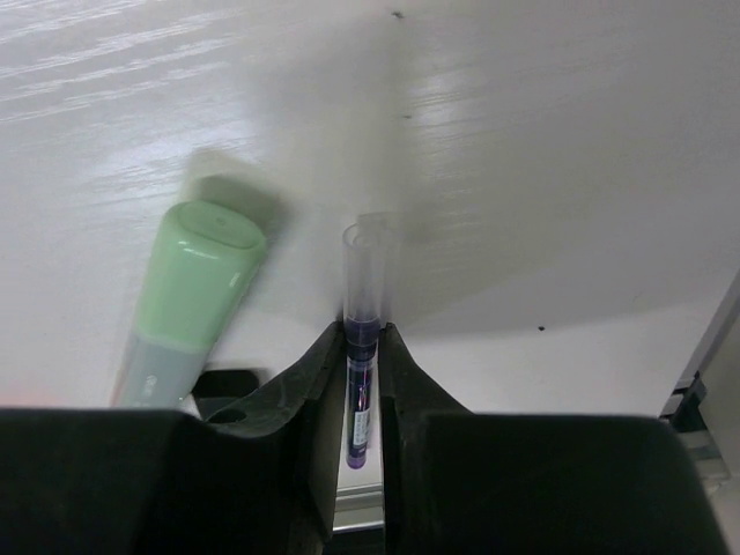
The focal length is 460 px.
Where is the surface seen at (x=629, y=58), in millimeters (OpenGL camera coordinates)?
(52, 45, -93)

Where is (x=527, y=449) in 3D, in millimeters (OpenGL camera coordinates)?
(11, -12, -32)

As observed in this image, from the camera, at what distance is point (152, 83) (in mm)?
90

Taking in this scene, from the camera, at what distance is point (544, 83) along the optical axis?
3.77 inches

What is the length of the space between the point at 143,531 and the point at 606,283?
0.470 feet

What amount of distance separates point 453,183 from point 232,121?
0.053 metres

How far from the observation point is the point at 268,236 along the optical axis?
0.120m

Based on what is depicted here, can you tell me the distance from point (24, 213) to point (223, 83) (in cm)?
6.3

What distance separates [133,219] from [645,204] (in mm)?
133

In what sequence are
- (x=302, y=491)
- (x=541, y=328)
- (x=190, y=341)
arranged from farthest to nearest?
1. (x=541, y=328)
2. (x=190, y=341)
3. (x=302, y=491)

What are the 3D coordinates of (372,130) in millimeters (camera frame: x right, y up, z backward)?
(-2, 32, -101)

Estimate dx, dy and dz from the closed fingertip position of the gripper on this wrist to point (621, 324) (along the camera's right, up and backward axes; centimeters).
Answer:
(9.1, 0.1, -1.0)

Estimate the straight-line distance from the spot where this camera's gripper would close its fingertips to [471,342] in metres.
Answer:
0.040

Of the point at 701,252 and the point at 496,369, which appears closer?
the point at 701,252

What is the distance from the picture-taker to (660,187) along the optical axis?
0.117 metres

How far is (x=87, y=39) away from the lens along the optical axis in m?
0.084

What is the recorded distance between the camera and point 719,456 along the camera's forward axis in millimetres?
271

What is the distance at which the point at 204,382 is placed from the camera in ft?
0.523

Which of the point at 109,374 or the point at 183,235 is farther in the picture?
the point at 109,374

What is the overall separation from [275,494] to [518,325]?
11.6 cm

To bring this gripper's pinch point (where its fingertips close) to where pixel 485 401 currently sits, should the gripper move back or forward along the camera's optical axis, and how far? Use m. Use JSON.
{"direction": "forward", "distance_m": 0.043}

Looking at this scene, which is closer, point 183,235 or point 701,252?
point 183,235

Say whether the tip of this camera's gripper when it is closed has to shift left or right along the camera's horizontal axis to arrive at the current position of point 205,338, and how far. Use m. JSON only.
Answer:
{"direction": "left", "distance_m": 0.041}

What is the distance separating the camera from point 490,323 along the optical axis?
15.3 centimetres

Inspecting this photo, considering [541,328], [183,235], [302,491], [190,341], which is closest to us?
[302,491]

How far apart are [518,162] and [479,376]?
9.5 centimetres

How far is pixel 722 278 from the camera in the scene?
0.474 ft
